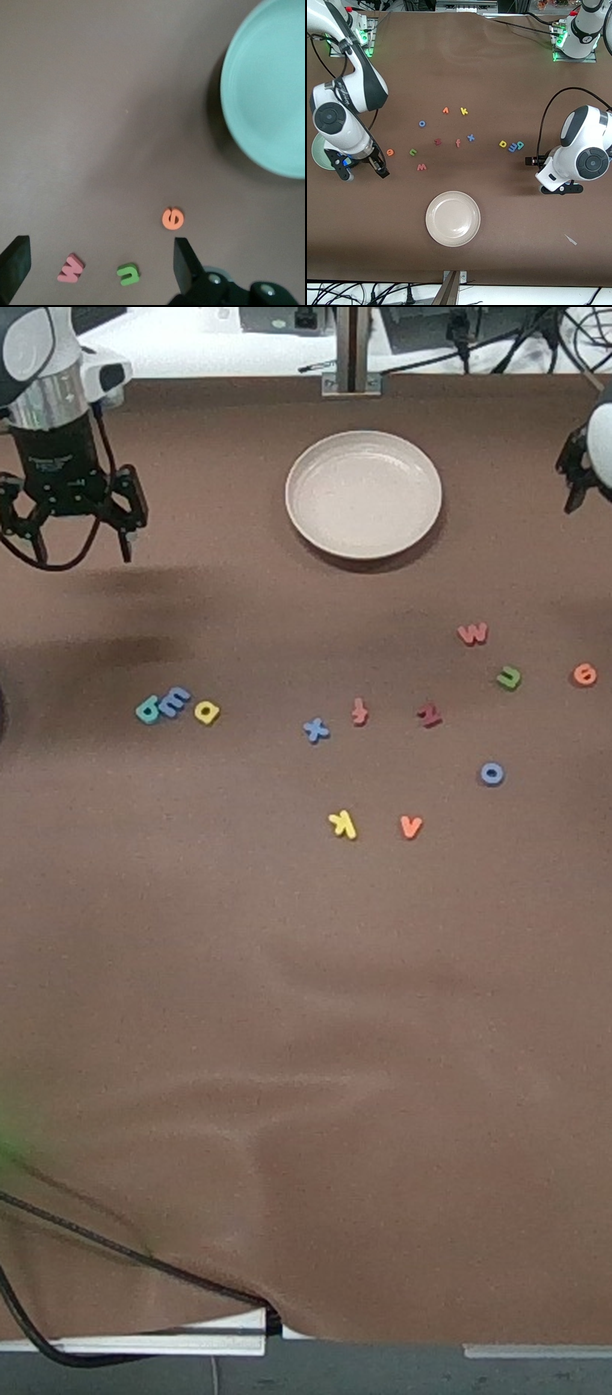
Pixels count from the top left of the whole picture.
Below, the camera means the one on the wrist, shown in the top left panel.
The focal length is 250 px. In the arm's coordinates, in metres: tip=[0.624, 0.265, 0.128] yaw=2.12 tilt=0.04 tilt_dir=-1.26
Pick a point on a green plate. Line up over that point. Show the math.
Green plate: pixel (277, 95)
Going straight down, the gripper lands at: (114, 190)
Offset right in the picture ≈ 0.186 m
Offset up in the picture ≈ 0.110 m
Picture right, in the arm's axes = (cos(yaw), sin(yaw)) = (cos(2.12), sin(2.12)) = (-0.522, 0.853)
Picture up, in the arm's axes = (-sin(yaw), cos(yaw)) = (-0.853, -0.522)
Move = offset right · picture right + offset up · picture up = 0.186 · (-0.522, 0.853) + 0.110 · (-0.853, -0.522) = (-0.191, 0.101) m
Goal = tip + move = (0.624, 0.265) + (-0.191, 0.101) = (0.433, 0.366) m
Length of the move = √((-0.191)² + 0.101²) = 0.216 m
Already lined up (within 0.02 m)? 0.216 ≥ 0.02, so no
